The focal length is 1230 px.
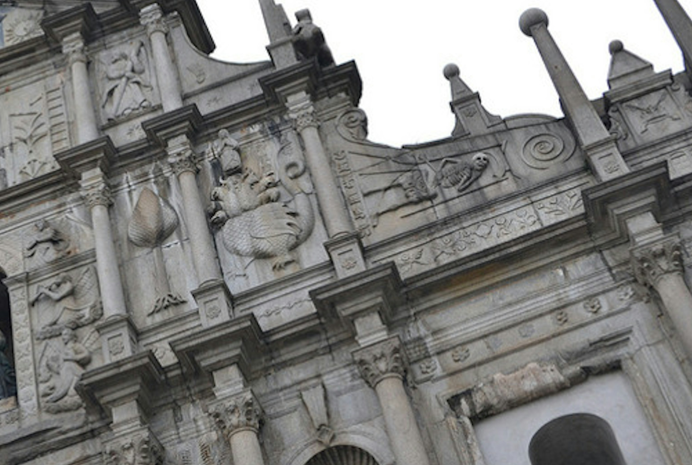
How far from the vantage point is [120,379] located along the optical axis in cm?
1104

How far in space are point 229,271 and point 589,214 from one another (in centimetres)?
349

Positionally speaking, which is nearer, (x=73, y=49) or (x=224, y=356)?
(x=224, y=356)

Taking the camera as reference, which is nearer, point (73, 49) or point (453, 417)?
point (453, 417)

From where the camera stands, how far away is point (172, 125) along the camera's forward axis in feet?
42.2

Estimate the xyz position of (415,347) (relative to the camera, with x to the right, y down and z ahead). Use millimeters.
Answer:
(625, 1031, 11025)

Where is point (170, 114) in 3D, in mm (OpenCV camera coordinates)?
(-1831, -1239, 12864)

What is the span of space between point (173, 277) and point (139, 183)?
1.38m

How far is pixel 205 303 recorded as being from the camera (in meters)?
11.5

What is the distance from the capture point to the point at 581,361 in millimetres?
10566

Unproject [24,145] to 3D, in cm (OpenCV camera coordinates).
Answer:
(-365, -99, 1396)

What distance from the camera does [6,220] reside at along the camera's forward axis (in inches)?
523

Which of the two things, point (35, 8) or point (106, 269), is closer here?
point (106, 269)

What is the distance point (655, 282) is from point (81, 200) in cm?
609

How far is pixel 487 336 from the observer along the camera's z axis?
10.9m

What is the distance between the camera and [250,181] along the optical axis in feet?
41.2

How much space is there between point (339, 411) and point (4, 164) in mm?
5382

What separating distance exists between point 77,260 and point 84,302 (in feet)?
1.75

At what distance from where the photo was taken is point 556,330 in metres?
10.8

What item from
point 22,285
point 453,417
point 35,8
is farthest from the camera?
point 35,8

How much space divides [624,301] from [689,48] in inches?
111

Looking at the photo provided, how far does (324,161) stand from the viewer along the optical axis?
1227cm

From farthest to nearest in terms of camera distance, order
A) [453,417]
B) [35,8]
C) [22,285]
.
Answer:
[35,8]
[22,285]
[453,417]
